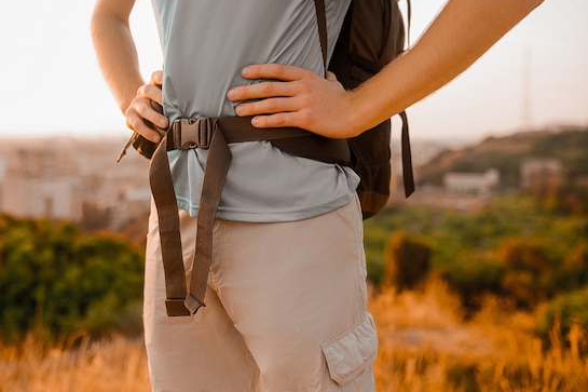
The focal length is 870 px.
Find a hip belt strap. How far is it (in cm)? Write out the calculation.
Location: (212, 191)
Endpoints: (166, 310), (261, 129)
Span in the image = √((261 − 166)² + (310 − 129)²) = 204 px
True span ≈ 27.0 cm
Distance from the camera = focal length × true span / span in the image = 870 × 27.0 / 204 = 115.1 cm
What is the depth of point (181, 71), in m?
1.169
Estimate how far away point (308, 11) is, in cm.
116.0
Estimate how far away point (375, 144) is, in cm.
133.9
